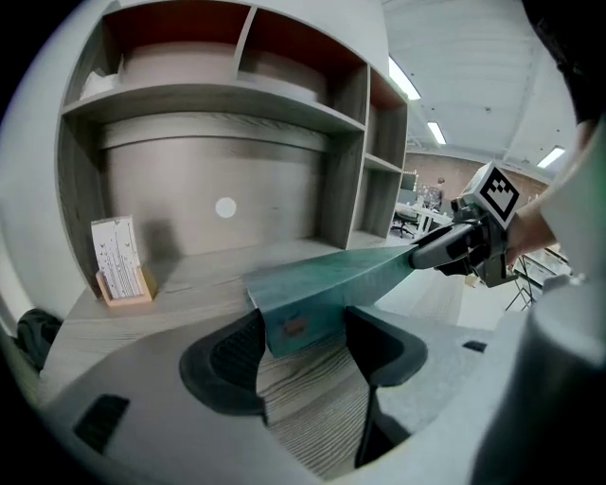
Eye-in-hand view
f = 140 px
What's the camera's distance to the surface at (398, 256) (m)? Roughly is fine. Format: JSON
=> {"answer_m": 0.13}
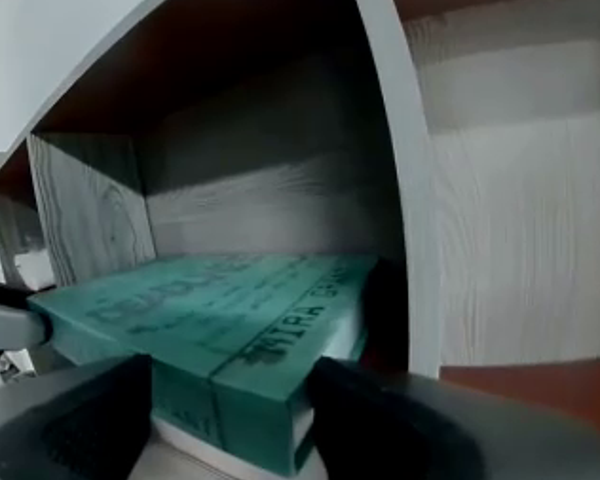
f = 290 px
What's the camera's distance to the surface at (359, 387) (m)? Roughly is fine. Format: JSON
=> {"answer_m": 0.07}
